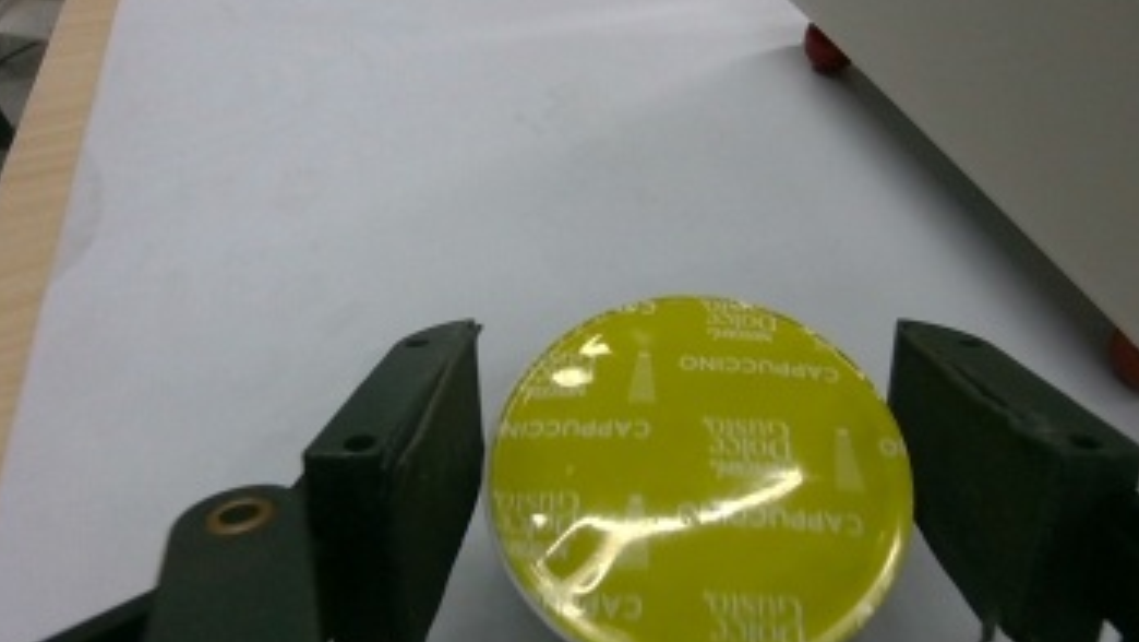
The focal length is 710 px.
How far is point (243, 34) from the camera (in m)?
0.236
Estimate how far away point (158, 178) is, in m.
0.187
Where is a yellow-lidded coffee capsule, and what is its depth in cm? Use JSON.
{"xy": [702, 479], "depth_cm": 7.2}
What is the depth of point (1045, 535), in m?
0.068
